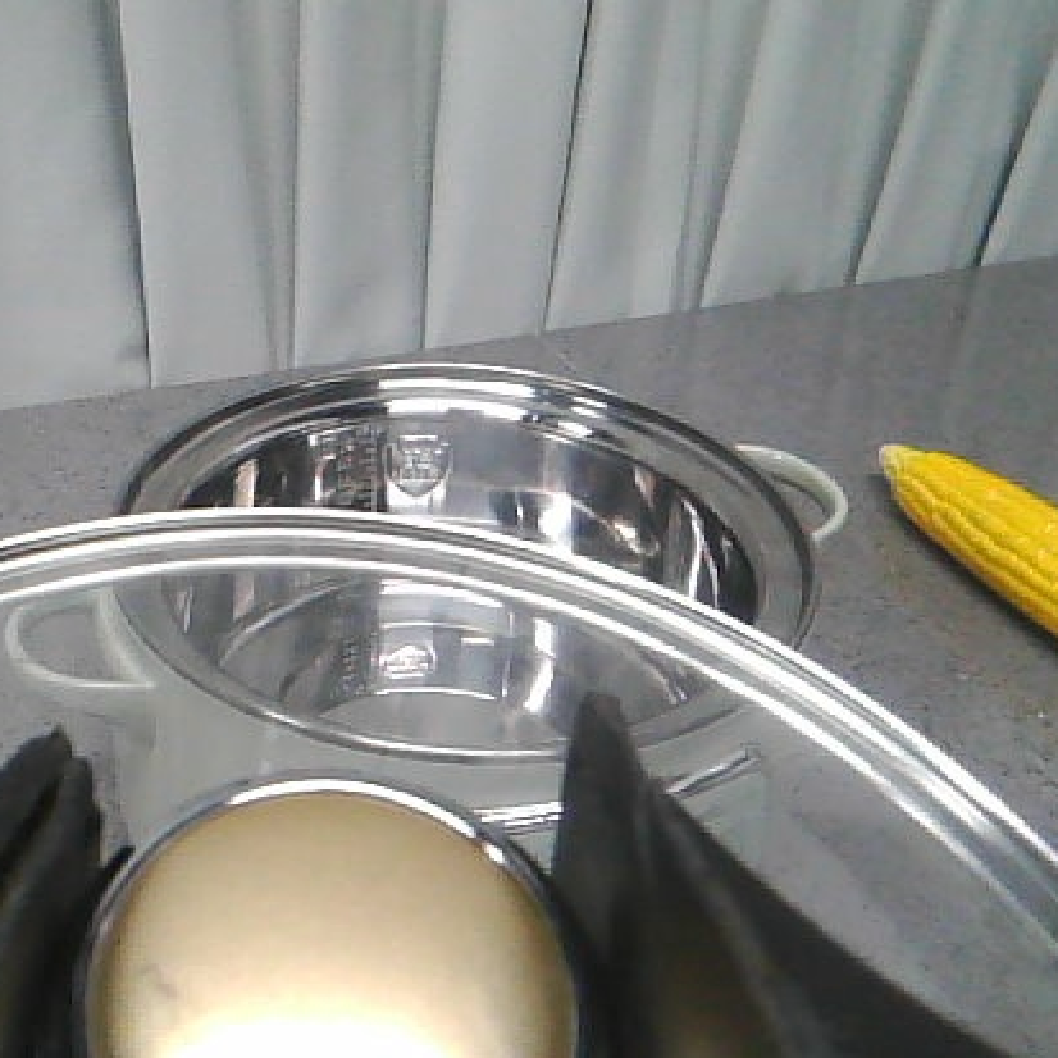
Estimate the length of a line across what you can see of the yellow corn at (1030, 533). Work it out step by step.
Real size ~ 5.1 cm
Edges: (994, 589), (1051, 502)
Apparent size = sqrt((1051 - 994)**2 + (589 - 502)**2) = 104 px
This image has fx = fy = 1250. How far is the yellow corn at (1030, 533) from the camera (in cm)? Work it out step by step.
Distance from the camera = focal length * real size / apparent size = 1250 * 5.1 / 104 = 61.3 cm
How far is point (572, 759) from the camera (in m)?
0.122
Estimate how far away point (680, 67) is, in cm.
80.6
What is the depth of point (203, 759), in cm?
37.8
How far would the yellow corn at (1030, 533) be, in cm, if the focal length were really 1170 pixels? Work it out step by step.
Distance from the camera = focal length * real size / apparent size = 1170 * 5.1 / 104 = 57.4 cm
